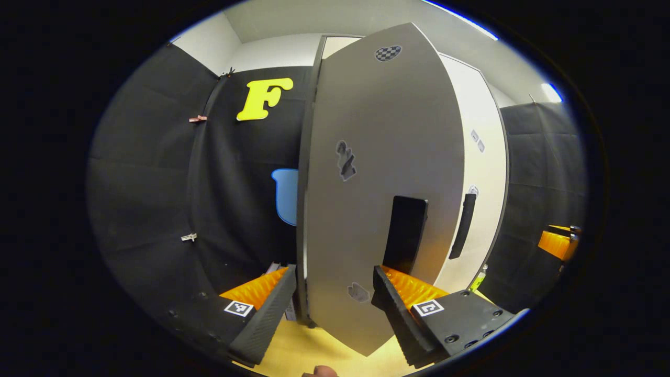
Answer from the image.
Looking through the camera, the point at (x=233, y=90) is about 66.5 centimetres away.
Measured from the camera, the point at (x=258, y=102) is 70.7 centimetres away.
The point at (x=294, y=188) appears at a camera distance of 77.5 centimetres.
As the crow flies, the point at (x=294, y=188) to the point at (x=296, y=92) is 58.0 centimetres.
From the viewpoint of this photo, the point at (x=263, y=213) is 77.0 centimetres away.
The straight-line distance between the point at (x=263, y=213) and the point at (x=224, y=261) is 44.4 centimetres.
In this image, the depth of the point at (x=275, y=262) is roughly 79.4 centimetres.
